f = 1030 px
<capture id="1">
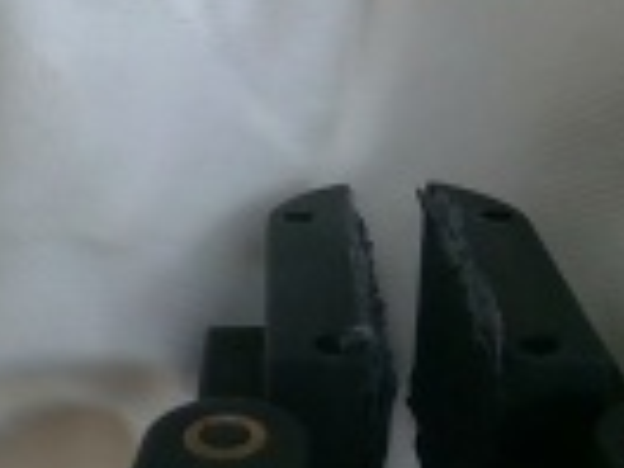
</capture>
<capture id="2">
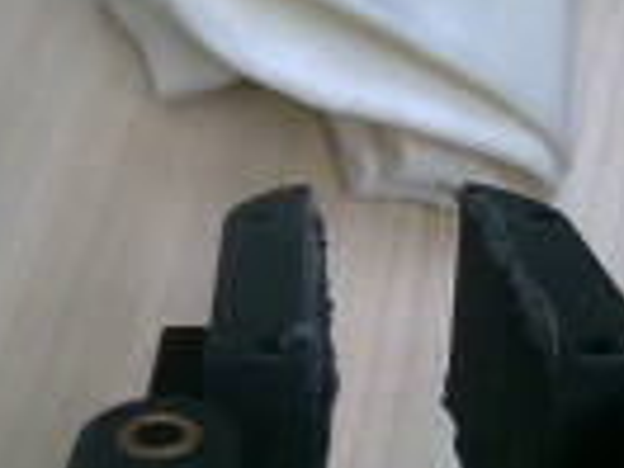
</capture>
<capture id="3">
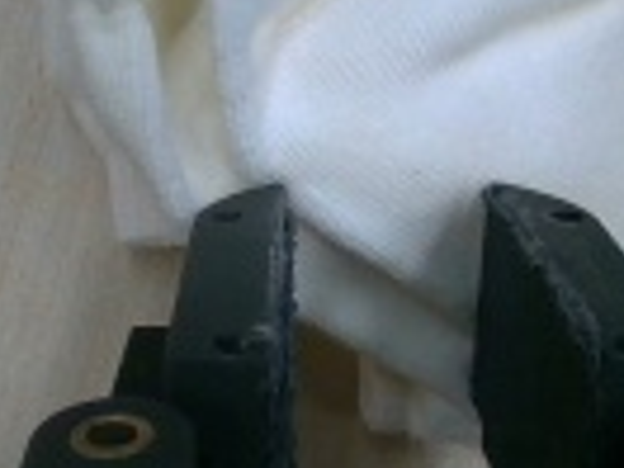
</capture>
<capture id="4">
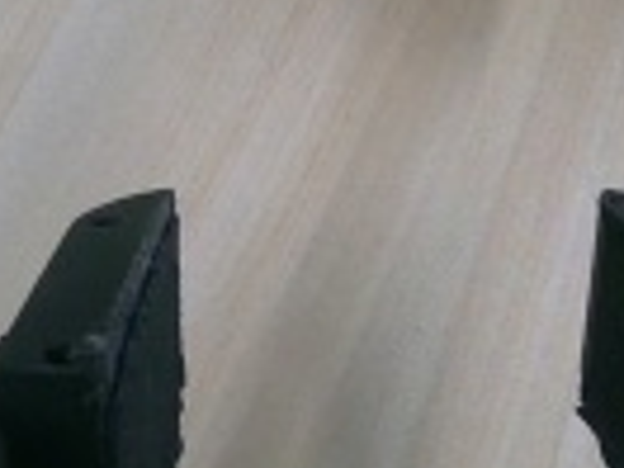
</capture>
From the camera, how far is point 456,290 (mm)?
Somewhere near 172 mm.
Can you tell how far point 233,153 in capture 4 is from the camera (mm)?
Looks like 176 mm.
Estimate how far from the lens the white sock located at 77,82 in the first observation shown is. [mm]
Approximately 101 mm.
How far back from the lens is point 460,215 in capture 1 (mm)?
93 mm or so.
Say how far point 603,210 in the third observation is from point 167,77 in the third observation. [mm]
Looks like 43 mm.
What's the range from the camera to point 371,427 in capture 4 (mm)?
Looks like 163 mm.
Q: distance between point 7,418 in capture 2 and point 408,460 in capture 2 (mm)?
I get 60 mm.
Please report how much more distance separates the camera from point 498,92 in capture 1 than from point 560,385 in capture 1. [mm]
Point 498,92 in capture 1 is farther by 32 mm.
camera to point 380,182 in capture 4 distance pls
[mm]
Its depth is about 177 mm.
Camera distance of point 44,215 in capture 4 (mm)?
Roughly 169 mm from the viewpoint.
